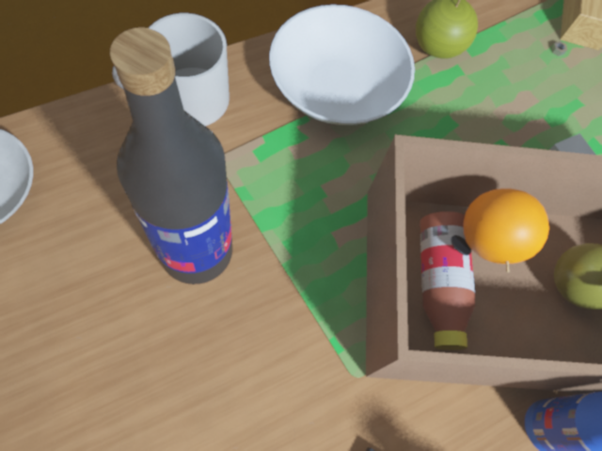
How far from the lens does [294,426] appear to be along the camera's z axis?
0.487 m

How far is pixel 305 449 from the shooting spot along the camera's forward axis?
48.0 centimetres

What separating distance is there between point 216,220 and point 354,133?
258 millimetres

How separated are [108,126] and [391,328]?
0.387 metres

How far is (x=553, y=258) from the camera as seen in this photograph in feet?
1.872

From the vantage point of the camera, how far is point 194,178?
13.68 inches

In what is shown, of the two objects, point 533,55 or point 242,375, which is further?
point 533,55

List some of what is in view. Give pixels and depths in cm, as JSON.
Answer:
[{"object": "coin", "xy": [461, 245], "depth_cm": 50.3}, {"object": "bowl", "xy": [341, 65], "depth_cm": 64.3}]

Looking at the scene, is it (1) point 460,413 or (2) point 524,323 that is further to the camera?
(2) point 524,323

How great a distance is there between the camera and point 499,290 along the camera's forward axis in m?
0.551

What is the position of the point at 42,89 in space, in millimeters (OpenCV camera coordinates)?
(-710, -374, 1435)

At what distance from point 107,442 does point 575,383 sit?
0.421 m

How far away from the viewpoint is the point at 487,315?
1.769 ft

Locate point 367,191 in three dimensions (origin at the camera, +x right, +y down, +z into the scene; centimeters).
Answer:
(7.4, -3.8, 58.4)

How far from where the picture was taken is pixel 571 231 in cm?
58.5

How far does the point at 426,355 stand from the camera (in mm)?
400

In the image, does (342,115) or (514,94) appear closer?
(342,115)

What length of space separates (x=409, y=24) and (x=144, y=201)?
1.586 ft
